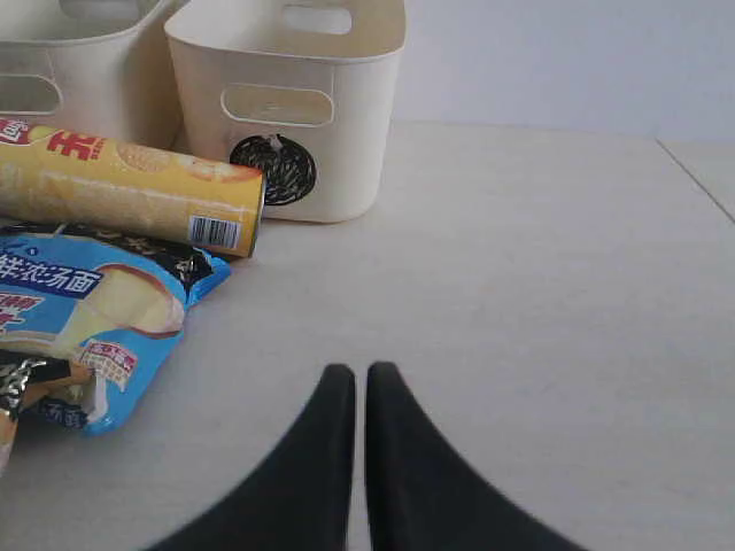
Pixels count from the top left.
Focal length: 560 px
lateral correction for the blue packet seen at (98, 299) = Left
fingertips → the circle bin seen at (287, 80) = 31.8 cm
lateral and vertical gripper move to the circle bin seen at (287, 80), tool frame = Left by 5.0 cm, up by 4.5 cm
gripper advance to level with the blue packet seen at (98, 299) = 19.5 cm
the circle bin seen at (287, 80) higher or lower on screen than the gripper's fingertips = Higher
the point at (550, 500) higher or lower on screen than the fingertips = Lower
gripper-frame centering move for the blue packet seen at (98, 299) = Left by 14.9 cm, down by 6.7 cm
